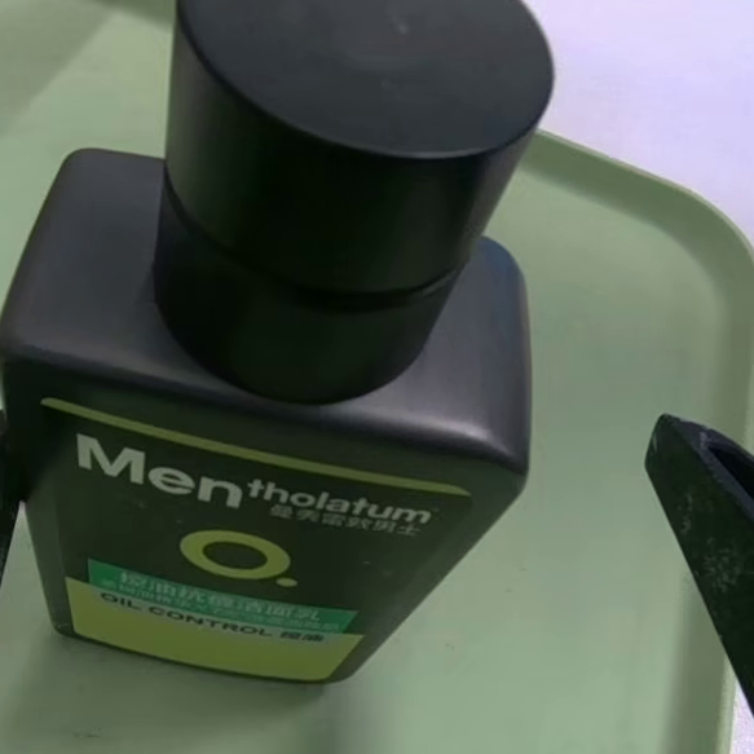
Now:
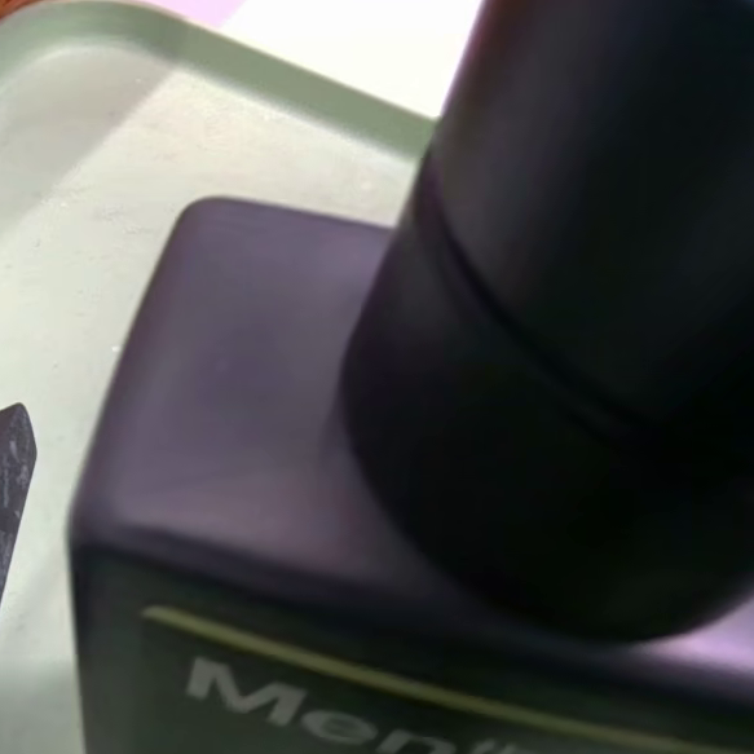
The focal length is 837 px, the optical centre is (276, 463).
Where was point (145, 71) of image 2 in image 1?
[86, 16]
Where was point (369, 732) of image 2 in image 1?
[189, 482]
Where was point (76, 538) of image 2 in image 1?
[0, 340]
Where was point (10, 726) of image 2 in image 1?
out of view
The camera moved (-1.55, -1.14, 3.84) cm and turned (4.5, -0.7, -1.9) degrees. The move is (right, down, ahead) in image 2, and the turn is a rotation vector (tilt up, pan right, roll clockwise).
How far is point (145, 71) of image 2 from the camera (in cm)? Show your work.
Match in image 1: (86, 16)
Lens distortion: small
Corrected for the turn = (86, 16) rotated by (-4.5, 0.7, 1.9) degrees = (117, 93)
Shift in x = 117 - 145 = -28 px
Pixels from centre = 117 - 276 = -159 px
Depth = (focal length * move right - pixels from centre * move ahead) / shift = (837 * (-1.55) - (-159) * 3.84) / (-28) = (-1297.35 - (-610.56)) / (-28) = -686.79 / (-28) = 24.5 cm
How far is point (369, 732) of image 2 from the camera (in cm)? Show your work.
Match in image 1: (189, 482)
Lens distortion: small
Corrected for the turn = (189, 482) rotated by (-4.5, 0.7, 1.9) degrees = (197, 545)
Shift in y = 545 - 732 = -187 px
Pixels from centre = 545 - 463 = 82 px
Depth = (focal length * move down - pixels from centre * move ahead) / shift = (837 * (-1.14) - 82 * 3.84) / (-187) = (-954.18 - 314.88) / (-187) = -1269.06 / (-187) = 6.8 cm
